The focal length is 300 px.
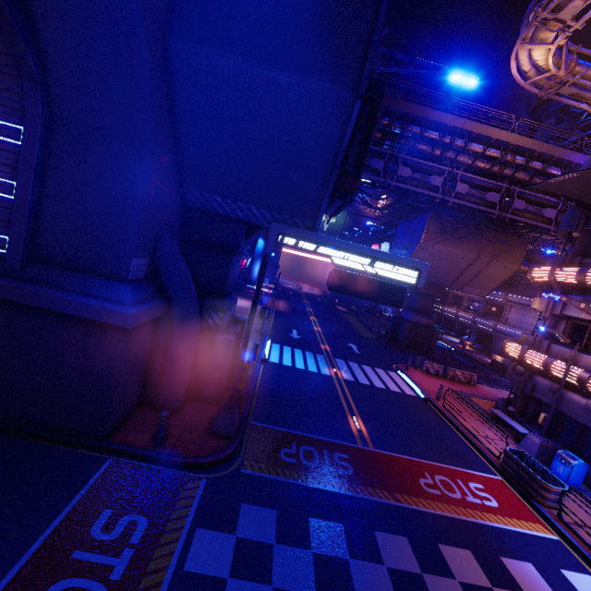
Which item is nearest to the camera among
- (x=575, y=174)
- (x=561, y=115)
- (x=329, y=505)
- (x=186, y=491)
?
(x=186, y=491)

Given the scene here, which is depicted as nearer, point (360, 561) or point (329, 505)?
point (360, 561)

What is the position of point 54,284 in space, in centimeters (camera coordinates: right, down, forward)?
(-634, -28, 779)

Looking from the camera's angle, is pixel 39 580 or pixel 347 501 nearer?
pixel 39 580

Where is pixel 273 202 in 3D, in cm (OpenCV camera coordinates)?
(-76, -324, 1030)

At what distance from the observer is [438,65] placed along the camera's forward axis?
336 inches

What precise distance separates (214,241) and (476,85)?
80.5 metres

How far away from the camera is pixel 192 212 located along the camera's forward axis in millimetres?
11172

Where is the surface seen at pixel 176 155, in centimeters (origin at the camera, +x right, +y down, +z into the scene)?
(-377, -444, 938)

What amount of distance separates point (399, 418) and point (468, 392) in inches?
396

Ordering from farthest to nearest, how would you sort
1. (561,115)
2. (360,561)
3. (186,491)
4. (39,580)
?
(561,115)
(186,491)
(360,561)
(39,580)

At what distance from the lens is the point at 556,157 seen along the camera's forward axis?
22031mm

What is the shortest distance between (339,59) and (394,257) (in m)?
5.53

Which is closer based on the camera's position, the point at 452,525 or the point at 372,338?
the point at 452,525

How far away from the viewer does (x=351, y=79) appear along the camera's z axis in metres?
7.42

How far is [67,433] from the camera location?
8289mm

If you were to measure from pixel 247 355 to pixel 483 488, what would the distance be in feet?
41.2

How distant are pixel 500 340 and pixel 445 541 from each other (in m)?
42.9

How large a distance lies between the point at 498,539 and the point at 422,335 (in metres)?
24.8

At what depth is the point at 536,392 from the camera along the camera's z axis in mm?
16156

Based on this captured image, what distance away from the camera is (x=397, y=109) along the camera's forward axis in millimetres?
21328

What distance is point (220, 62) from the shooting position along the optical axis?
290 inches

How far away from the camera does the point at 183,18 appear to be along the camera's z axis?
713cm
